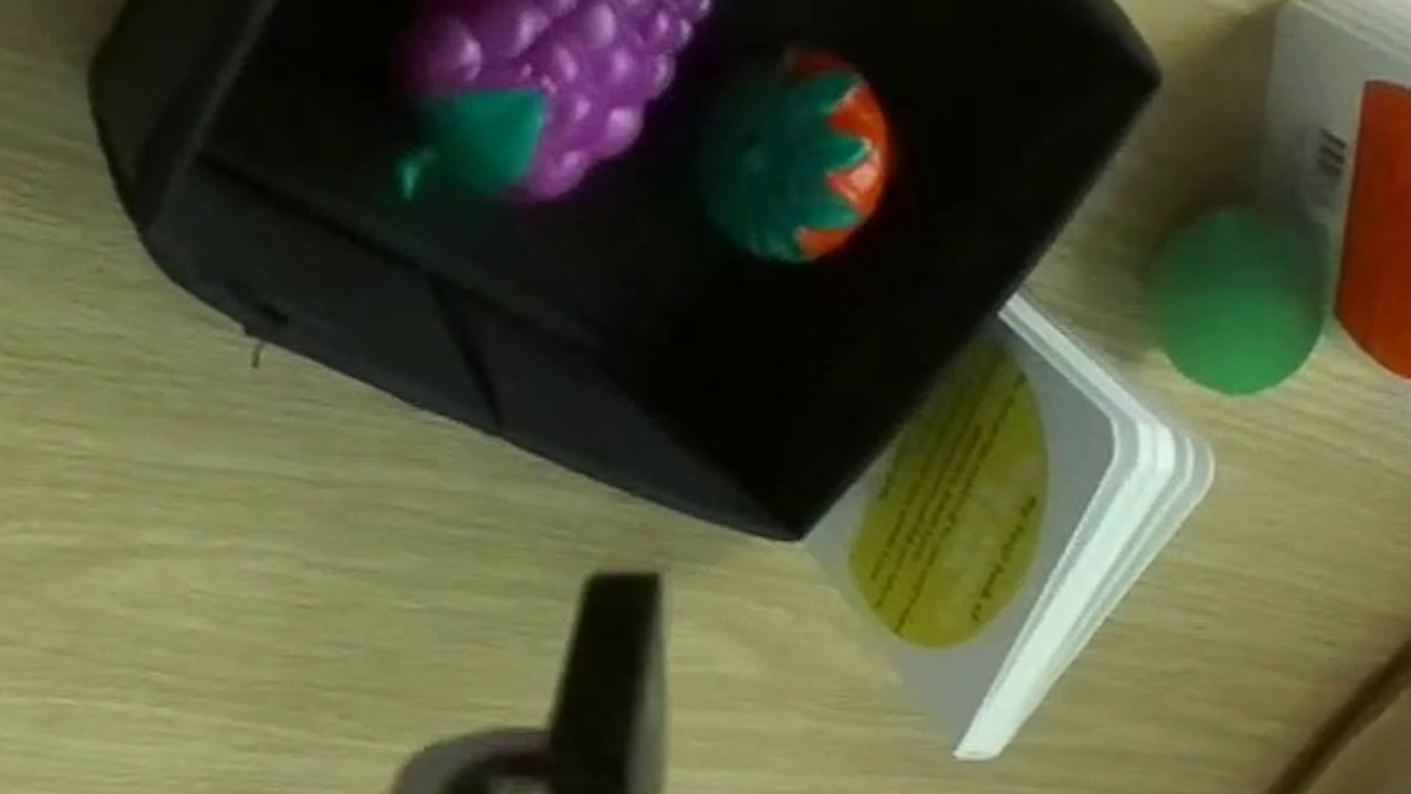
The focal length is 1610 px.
Counting pixel columns from the left edge, does the green ball come after the middle column? yes
Suppose a robot drags the green ball a little to the right. Relative to the image, is that toward the centre or away from the centre? away from the centre
